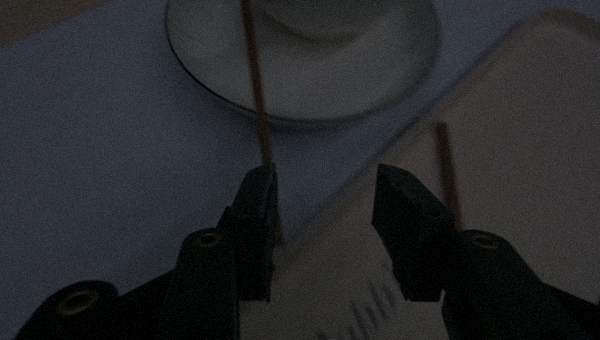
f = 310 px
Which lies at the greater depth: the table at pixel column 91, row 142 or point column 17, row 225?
the table at pixel column 91, row 142
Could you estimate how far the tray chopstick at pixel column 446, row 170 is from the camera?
187 millimetres
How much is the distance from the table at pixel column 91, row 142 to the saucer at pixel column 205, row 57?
90 millimetres
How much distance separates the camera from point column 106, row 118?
192 millimetres
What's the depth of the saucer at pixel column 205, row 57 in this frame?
208 millimetres
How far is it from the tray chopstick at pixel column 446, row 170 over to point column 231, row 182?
130 millimetres
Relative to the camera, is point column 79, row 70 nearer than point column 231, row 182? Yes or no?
no
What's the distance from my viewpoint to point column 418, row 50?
208 millimetres
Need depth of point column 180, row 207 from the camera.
170 millimetres
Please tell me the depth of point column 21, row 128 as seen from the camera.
186 millimetres
